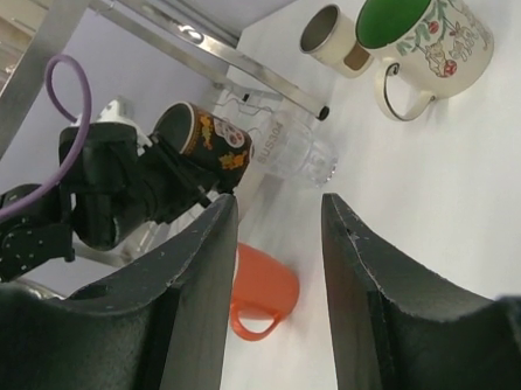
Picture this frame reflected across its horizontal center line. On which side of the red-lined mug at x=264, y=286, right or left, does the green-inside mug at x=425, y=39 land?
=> Right
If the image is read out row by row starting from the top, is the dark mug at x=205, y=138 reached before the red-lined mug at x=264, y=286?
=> Yes
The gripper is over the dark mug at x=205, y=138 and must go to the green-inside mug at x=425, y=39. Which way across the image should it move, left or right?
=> Right
